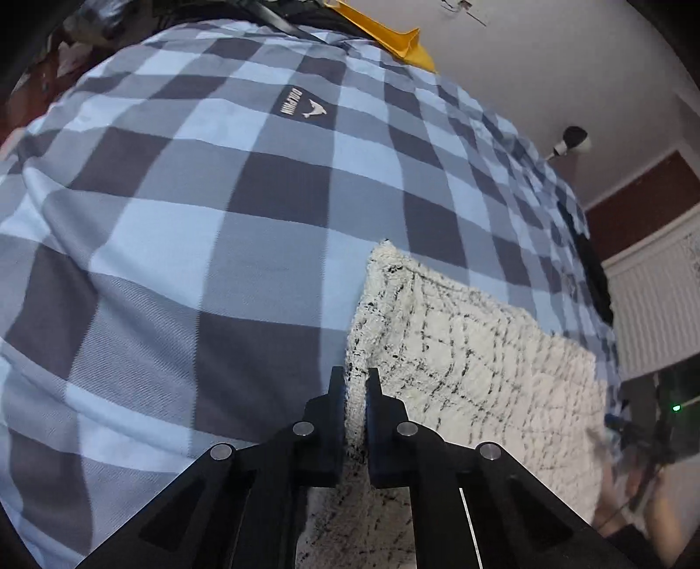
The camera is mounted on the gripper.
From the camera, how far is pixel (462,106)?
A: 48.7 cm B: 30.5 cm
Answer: A: 48.7 cm
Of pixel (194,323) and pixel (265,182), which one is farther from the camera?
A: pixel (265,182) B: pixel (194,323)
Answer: A: pixel (265,182)
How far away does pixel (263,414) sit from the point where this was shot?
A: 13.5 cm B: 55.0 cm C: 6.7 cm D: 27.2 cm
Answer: A: 13.5 cm
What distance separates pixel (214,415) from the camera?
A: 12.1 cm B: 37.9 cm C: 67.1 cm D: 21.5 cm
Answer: A: 12.1 cm
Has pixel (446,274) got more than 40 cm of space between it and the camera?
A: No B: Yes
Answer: A: No
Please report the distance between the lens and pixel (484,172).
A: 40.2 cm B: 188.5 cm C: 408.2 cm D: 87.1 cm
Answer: A: 40.2 cm
